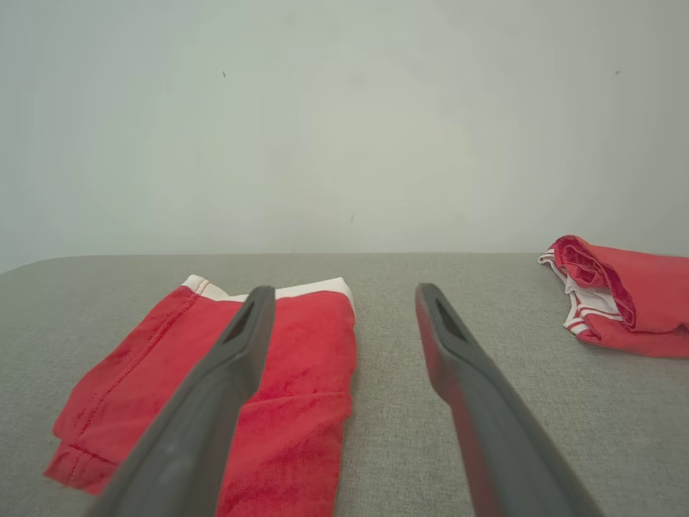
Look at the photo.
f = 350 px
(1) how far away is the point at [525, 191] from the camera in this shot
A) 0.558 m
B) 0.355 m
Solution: A
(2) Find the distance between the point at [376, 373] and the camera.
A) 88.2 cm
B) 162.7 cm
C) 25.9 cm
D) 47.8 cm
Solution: C
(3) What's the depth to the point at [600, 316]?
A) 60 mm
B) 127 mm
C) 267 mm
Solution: C
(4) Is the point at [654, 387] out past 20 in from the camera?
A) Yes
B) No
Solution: B
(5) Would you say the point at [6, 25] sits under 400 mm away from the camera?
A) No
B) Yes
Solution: A
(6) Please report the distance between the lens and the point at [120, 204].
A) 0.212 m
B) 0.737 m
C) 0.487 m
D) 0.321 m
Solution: B
